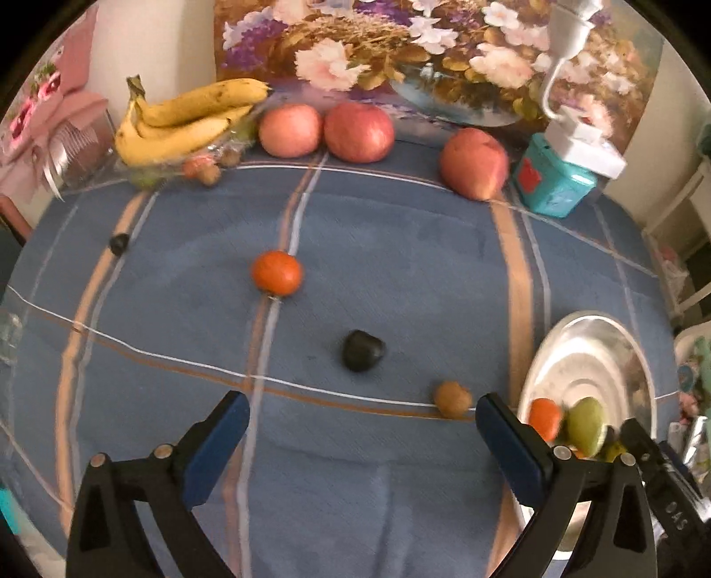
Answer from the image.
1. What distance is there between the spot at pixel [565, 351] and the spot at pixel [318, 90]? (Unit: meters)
Around 0.398 meters, point to point.
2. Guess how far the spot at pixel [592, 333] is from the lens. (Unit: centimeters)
The depth is 20.0 centimeters.
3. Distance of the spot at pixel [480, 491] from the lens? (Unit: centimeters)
The spot at pixel [480, 491] sits about 15.9 centimeters away.
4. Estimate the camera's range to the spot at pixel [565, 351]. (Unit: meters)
The spot at pixel [565, 351] sits about 0.203 meters away.
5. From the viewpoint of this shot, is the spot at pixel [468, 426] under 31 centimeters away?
yes
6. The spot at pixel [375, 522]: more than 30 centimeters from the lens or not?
no
